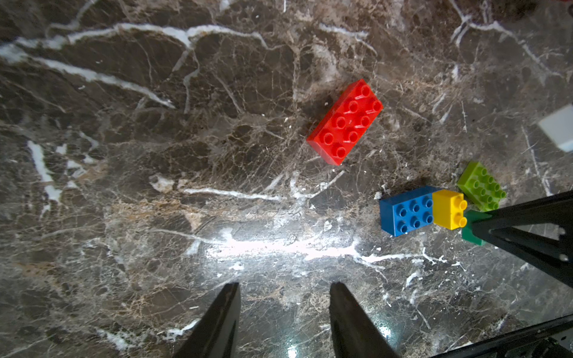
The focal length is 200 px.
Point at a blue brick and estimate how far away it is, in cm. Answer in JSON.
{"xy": [406, 210], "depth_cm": 19.7}
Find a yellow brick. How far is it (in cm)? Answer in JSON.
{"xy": [450, 204], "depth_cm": 18.9}
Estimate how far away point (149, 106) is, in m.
0.15
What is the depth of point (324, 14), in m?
0.17
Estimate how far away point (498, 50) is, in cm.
22.5
